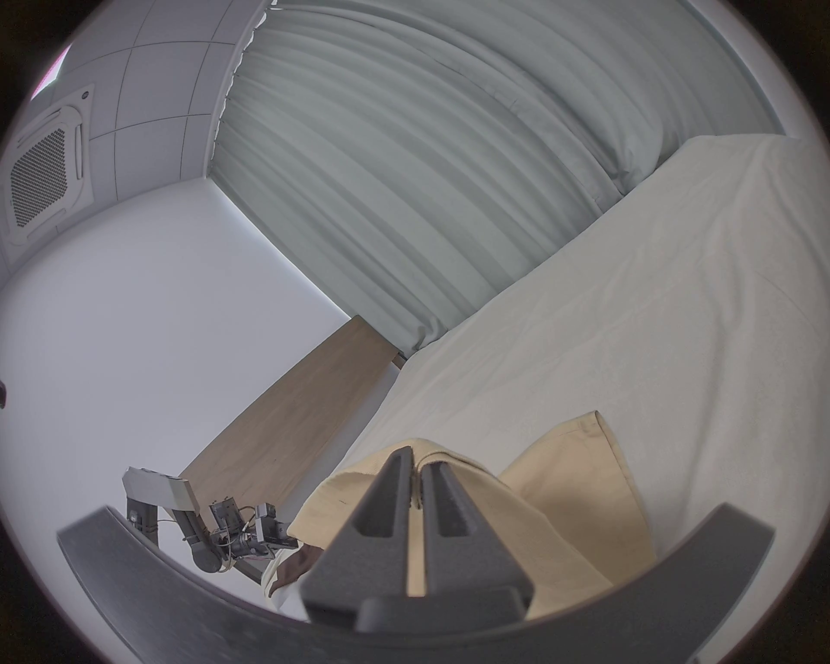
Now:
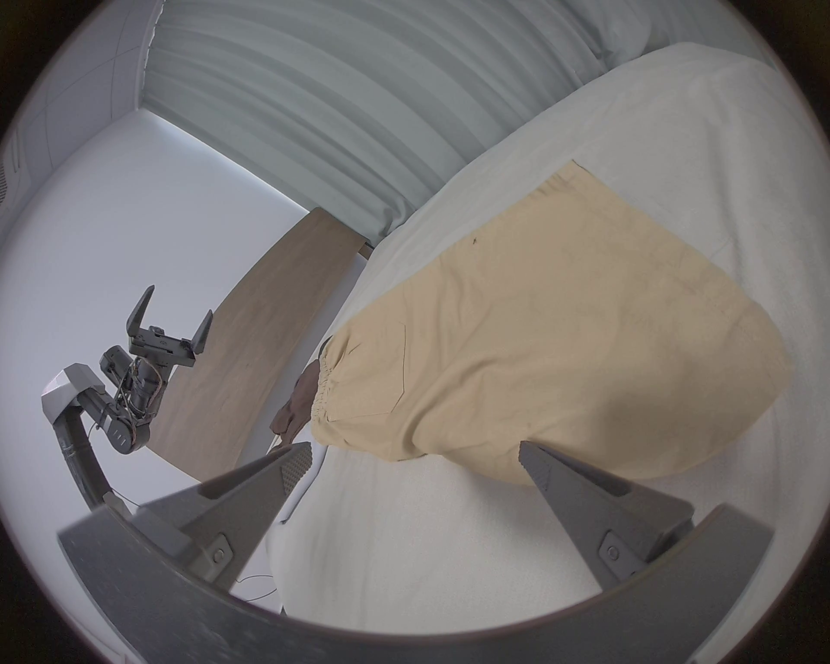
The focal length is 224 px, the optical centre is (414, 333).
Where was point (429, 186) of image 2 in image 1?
[460, 309]
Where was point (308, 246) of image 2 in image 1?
[346, 353]
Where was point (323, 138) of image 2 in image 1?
[369, 257]
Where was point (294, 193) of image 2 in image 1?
[337, 299]
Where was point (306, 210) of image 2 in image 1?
[347, 316]
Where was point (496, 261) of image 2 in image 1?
[513, 483]
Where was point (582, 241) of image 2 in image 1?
[577, 481]
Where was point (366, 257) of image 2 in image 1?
[398, 367]
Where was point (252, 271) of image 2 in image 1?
[292, 371]
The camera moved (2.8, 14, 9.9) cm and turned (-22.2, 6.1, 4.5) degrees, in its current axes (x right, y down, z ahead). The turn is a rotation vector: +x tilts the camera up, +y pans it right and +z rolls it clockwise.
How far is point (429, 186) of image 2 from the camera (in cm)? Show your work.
Match in image 1: (460, 309)
Lens distortion: too large to triangulate
Estimated depth ≈ 102.3 cm
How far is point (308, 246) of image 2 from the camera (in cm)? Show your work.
Match in image 1: (346, 353)
Lens distortion: too large to triangulate
Estimated depth ≈ 113.1 cm
